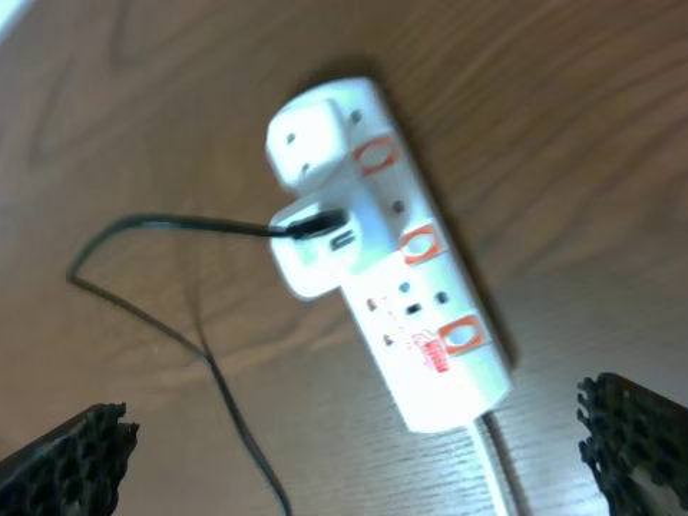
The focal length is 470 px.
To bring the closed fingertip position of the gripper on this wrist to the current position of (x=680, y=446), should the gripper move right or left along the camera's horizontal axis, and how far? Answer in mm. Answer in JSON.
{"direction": "right", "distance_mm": 51}

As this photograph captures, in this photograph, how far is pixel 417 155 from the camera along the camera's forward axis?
0.271 metres

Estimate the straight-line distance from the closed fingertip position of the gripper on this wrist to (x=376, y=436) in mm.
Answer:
239

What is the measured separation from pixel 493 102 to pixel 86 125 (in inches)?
12.57

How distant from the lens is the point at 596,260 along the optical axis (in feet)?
0.797

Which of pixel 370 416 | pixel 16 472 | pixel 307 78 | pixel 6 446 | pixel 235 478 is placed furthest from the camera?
pixel 6 446

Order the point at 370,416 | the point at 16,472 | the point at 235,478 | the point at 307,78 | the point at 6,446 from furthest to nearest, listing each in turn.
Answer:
1. the point at 6,446
2. the point at 235,478
3. the point at 370,416
4. the point at 307,78
5. the point at 16,472

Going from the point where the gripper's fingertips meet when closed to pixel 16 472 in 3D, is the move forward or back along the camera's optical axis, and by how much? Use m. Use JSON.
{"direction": "back", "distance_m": 0.029}

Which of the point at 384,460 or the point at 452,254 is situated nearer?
the point at 452,254

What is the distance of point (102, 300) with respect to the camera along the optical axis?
0.408 m

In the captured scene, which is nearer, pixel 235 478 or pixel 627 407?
pixel 627 407

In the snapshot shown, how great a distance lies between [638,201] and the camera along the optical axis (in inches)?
9.10

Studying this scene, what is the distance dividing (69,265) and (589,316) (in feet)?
1.369

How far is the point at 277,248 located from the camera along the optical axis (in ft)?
0.827

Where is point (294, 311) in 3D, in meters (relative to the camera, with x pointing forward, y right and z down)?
(0.326, -0.035, 0.037)

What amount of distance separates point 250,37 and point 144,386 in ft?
0.984

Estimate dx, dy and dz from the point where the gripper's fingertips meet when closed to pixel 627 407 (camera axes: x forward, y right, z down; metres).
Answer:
(-0.015, 0.050, -0.009)

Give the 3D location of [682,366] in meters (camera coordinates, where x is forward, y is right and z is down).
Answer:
(0.236, 0.171, 0.055)

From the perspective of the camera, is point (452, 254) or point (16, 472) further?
point (452, 254)

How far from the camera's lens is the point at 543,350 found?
262 millimetres

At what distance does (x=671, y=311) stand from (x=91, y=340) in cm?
44.4

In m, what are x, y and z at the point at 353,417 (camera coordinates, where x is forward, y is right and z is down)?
(0.321, 0.006, 0.110)

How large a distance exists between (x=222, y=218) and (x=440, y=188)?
159 millimetres

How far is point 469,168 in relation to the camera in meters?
0.261

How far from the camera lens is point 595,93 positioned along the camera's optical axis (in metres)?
0.231

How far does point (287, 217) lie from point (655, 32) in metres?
0.196

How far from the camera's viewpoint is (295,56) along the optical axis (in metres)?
0.291
